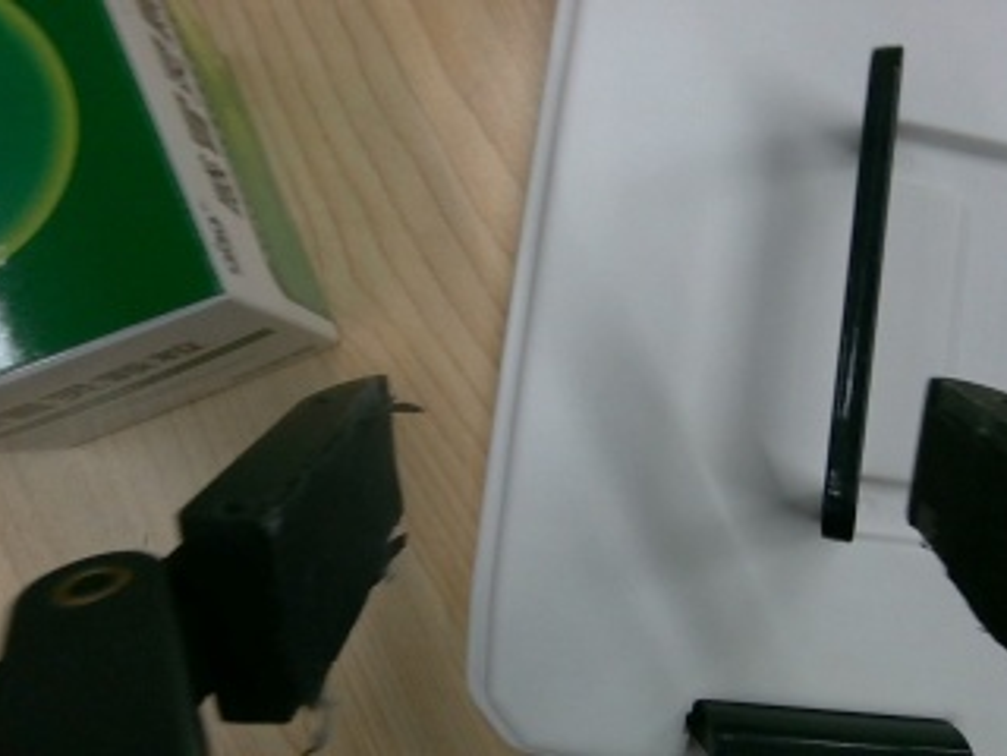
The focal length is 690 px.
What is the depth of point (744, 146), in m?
0.176
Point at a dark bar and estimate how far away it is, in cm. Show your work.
Pixel: (885, 61)
Opposite edges: (836, 536), (888, 48)
Span in the image = sqrt((888 - 836)**2 + (536 - 48)**2) = 491 px
Actual span ~ 10.2 cm
Distance from the camera = focal length * actual span / span in the image = 690 * 10.2 / 491 = 14.3 cm
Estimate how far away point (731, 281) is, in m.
0.174
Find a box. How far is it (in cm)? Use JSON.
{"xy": [127, 288], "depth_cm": 11.0}
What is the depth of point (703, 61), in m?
0.176
